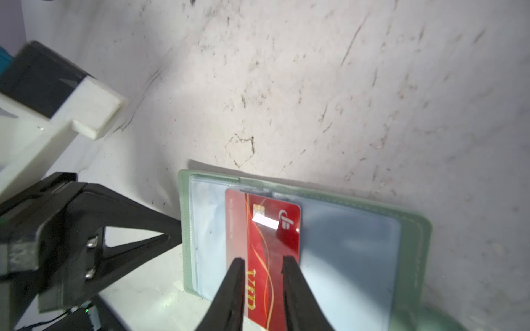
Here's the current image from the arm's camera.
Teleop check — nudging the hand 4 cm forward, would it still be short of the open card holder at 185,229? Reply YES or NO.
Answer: YES
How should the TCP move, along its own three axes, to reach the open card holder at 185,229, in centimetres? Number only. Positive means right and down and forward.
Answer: -6.7, 3.3, 5.7
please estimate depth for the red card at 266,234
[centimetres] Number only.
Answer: 12.4
